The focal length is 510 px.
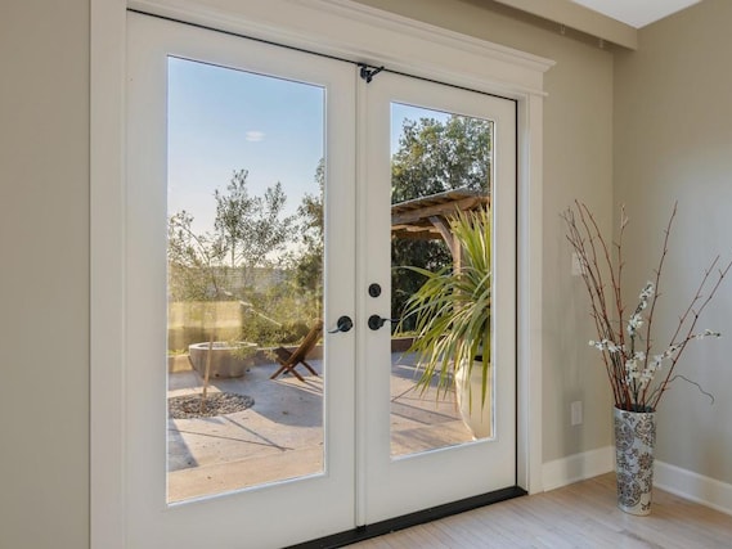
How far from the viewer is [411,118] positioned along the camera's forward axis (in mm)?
2450

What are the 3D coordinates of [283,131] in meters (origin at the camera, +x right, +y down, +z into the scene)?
(-0.34, -0.60, 2.15)

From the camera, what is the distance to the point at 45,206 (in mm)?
1667

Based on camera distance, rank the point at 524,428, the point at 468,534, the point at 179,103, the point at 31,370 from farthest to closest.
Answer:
the point at 524,428 > the point at 468,534 > the point at 179,103 > the point at 31,370

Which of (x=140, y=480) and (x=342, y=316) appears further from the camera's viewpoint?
(x=342, y=316)

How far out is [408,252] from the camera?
2.45 meters

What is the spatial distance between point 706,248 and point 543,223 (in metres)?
0.82

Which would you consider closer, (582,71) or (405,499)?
(405,499)

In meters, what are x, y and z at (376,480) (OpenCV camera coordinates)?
(0.05, 0.93, 2.34)

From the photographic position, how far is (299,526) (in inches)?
84.9

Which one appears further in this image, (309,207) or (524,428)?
(524,428)

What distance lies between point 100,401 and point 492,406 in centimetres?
185

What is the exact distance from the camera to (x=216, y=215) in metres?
2.02

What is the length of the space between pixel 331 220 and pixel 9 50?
1.23 meters

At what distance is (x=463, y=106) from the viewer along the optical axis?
2.59m

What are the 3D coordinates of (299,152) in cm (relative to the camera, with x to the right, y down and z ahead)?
(-28, -52, 218)

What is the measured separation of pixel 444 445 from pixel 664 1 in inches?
100

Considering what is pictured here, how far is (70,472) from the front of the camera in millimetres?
1699

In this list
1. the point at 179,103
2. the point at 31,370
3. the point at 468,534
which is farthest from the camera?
the point at 468,534

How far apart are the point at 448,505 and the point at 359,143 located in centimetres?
178

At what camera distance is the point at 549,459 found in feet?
9.24

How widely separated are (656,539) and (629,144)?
2.08m

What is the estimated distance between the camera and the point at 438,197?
100 inches
